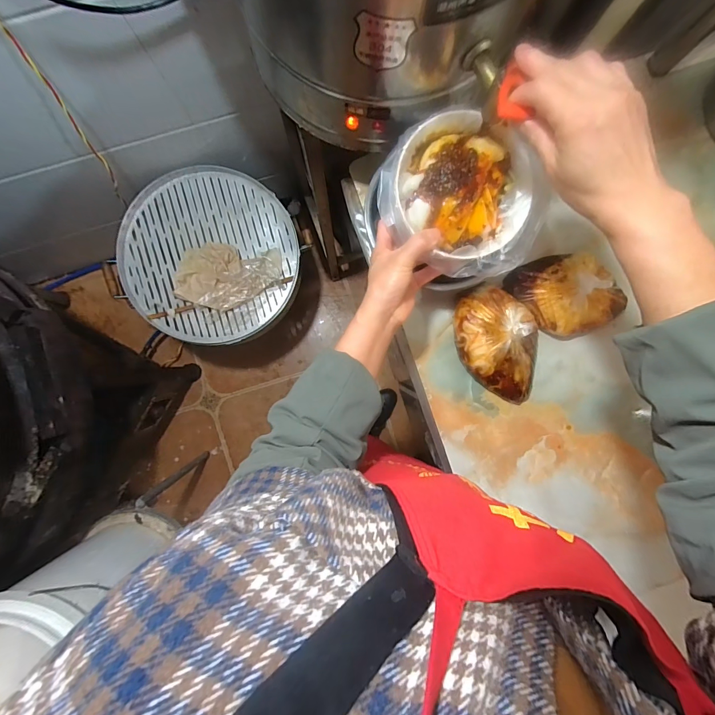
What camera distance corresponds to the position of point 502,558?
0.237 m

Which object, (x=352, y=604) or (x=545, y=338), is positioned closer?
(x=352, y=604)

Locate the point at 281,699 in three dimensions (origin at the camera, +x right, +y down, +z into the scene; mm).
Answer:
(-29, 129, 143)

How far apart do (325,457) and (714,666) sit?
11.79 inches

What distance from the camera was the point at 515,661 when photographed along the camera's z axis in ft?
0.610

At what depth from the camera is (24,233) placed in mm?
1204

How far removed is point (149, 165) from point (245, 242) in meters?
0.303

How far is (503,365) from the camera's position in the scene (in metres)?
0.541

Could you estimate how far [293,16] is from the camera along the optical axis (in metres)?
0.380

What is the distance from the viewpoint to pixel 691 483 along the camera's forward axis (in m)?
0.272

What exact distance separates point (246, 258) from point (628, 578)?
100.0 cm

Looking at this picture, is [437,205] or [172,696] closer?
[172,696]

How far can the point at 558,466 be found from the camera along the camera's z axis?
0.589 metres

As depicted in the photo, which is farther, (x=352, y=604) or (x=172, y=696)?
(x=352, y=604)

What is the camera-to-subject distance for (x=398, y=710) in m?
0.154

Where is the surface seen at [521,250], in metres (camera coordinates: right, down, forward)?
(0.186, -0.121, 0.427)

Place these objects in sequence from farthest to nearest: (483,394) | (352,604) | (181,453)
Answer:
(181,453)
(483,394)
(352,604)

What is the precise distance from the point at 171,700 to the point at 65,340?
89.5 cm

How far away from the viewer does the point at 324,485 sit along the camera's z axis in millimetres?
240

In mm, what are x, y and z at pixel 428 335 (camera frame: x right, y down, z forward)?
(112, -34, 591)

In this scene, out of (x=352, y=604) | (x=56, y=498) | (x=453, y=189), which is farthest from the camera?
(x=56, y=498)

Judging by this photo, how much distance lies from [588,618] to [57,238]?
5.540 ft

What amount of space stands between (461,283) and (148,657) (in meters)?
0.465
